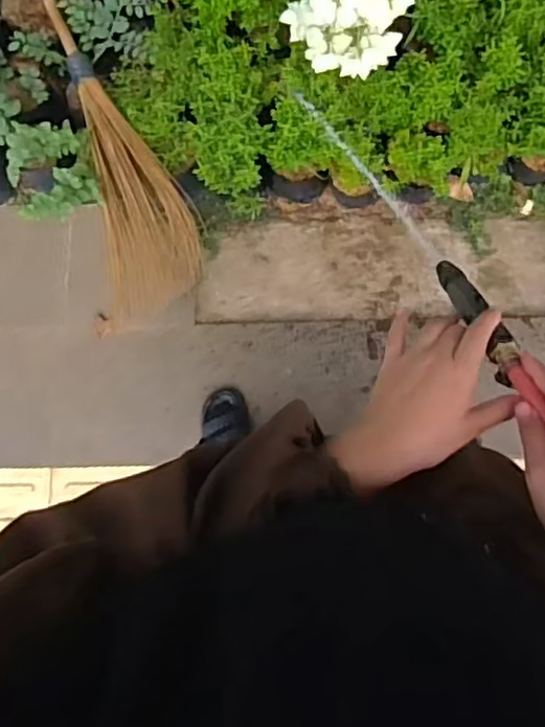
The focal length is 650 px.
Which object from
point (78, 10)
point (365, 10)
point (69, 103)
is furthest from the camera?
point (69, 103)

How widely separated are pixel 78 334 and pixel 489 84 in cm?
109.6

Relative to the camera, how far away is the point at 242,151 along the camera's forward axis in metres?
1.308

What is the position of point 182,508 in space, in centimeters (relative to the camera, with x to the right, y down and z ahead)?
(-5.4, 8.3, 42.3)

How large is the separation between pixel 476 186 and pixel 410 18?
433mm

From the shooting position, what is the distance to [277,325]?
156.0 centimetres

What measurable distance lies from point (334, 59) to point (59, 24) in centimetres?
69.7

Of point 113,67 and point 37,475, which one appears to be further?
point 37,475

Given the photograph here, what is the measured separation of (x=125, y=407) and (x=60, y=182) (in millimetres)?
543

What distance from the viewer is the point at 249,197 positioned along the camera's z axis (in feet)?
4.599

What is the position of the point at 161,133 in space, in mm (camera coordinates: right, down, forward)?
(-243, -513, 1354)

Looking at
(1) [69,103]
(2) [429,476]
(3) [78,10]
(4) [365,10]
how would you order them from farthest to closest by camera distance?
(1) [69,103]
(3) [78,10]
(4) [365,10]
(2) [429,476]

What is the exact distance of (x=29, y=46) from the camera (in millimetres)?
1332

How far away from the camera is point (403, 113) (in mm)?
1353

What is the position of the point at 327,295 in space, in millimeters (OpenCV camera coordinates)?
(137, -181, 1571)

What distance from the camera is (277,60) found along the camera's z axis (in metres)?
1.395

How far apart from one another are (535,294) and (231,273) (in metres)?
0.749

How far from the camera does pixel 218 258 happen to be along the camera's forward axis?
157.1 centimetres

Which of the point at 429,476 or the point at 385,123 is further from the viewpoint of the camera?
the point at 385,123

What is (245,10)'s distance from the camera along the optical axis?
121.3cm

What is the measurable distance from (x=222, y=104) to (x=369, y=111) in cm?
32.9

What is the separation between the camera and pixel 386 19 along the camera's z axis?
38.15 inches

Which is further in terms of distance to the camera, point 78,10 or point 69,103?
point 69,103
